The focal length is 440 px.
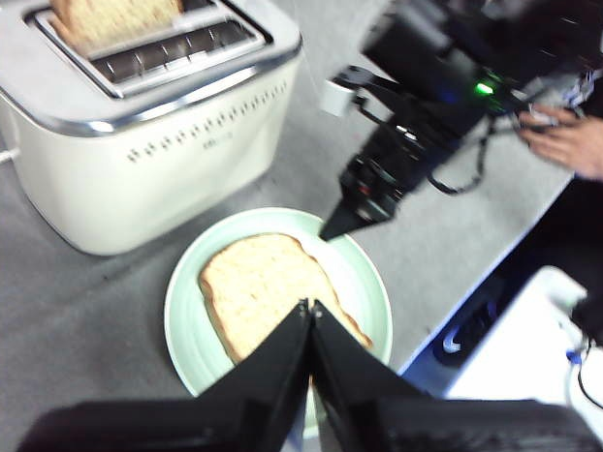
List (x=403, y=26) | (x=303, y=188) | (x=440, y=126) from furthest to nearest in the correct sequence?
(x=303, y=188), (x=440, y=126), (x=403, y=26)

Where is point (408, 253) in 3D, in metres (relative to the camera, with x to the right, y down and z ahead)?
(0.128, 0.033, 0.524)

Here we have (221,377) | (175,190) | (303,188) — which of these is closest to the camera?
(221,377)

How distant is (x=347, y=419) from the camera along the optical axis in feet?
0.244

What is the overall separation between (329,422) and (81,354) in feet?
1.141

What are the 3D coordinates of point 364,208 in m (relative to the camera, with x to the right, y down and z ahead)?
(0.054, -0.015, 0.379)

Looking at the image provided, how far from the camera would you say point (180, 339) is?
389mm

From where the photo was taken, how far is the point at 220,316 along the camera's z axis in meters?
0.382

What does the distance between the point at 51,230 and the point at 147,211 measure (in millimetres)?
118

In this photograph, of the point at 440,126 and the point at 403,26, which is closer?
the point at 403,26

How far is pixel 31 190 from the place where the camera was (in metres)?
0.403

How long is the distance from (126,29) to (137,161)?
0.115 meters

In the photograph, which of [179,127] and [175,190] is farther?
[175,190]

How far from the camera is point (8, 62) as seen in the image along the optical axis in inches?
12.00

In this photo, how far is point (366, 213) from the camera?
1.249 ft

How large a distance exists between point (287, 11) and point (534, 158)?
489mm

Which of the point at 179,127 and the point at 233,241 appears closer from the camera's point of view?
the point at 179,127

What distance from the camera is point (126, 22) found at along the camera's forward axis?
36.0cm

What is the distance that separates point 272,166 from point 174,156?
0.204m

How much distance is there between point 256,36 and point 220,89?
7.7cm

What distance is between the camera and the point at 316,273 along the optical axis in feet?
1.426

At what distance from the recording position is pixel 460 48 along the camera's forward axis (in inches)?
11.34

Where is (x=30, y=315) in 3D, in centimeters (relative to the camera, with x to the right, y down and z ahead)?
(-23.3, 7.7, 38.6)
